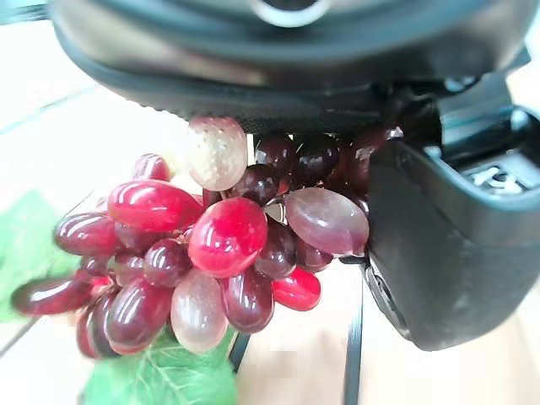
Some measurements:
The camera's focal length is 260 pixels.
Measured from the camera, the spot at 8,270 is 12.6 cm away.
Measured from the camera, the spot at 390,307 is 8.0 cm away.
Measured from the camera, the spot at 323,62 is 4.5 cm away.
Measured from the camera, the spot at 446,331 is 6.3 cm away.
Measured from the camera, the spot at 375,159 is 6.5 cm away.
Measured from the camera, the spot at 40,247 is 13.5 cm away.
